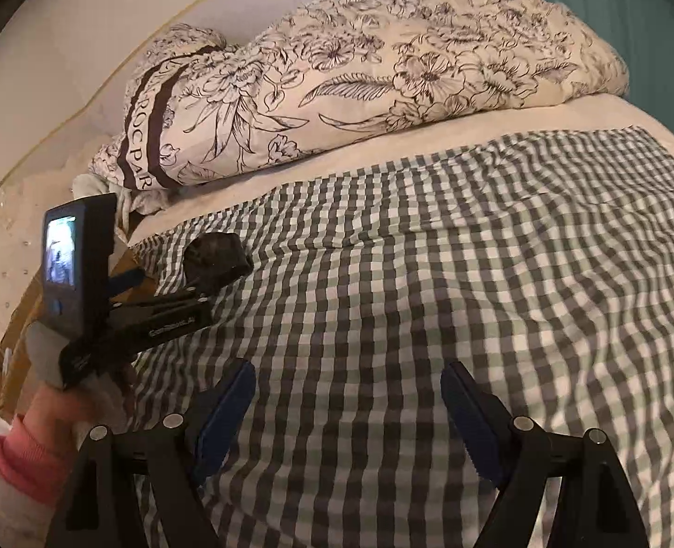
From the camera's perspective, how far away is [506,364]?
14.6 centimetres

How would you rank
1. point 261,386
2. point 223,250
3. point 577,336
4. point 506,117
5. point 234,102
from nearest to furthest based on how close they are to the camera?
point 577,336, point 261,386, point 223,250, point 506,117, point 234,102

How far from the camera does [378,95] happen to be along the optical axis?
34.2 centimetres

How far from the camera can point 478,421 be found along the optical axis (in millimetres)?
75

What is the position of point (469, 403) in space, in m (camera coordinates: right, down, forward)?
(0.045, 0.044, 0.083)

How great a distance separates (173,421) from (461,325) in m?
0.168

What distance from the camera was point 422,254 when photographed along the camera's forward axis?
0.730 ft

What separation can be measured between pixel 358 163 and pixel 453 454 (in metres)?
0.344

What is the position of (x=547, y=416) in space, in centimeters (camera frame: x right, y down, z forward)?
(11.6, 7.8, 11.4)

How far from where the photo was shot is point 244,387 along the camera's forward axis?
0.099 meters

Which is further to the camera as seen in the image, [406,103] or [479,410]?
[406,103]

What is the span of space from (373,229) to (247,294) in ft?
0.449

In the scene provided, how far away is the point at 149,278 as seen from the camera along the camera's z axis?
34.6cm

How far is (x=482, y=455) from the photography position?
67 mm

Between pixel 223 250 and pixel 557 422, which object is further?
pixel 223 250

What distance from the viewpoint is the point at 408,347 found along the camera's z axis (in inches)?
7.03

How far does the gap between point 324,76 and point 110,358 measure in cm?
41.1

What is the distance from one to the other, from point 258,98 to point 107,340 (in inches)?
15.16

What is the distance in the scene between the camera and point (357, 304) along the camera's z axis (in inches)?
8.59

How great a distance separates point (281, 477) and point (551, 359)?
7.21 inches

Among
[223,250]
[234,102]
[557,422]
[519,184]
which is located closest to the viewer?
[557,422]

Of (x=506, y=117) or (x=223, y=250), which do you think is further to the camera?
(x=506, y=117)

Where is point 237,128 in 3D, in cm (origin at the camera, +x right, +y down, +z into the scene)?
(-15.1, -22.0, 38.0)
